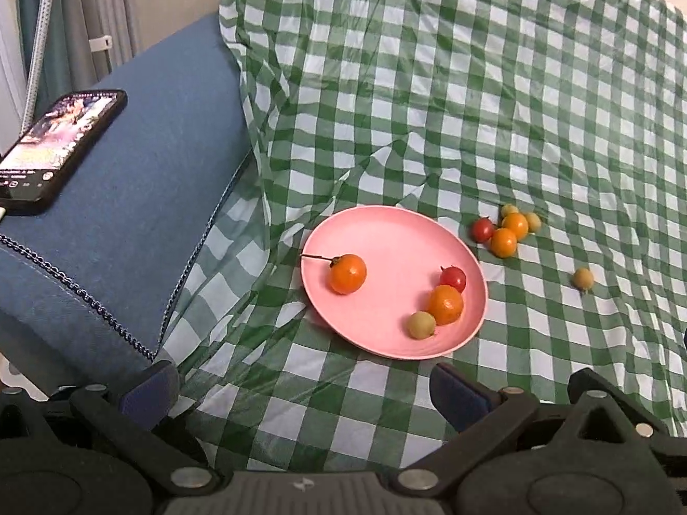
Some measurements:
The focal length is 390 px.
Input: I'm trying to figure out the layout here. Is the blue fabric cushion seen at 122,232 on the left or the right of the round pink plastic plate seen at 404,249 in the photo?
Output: left
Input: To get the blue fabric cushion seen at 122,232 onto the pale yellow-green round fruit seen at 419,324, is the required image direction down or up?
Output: down
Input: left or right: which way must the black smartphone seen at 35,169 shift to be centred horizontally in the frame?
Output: right
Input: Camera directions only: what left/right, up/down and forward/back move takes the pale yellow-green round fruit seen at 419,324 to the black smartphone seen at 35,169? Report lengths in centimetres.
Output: 30.2 centimeters to the left, 12.3 centimeters up, 12.3 centimeters back
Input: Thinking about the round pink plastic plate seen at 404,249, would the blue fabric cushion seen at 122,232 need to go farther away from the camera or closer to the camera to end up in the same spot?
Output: farther
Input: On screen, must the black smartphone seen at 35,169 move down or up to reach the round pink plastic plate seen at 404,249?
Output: down
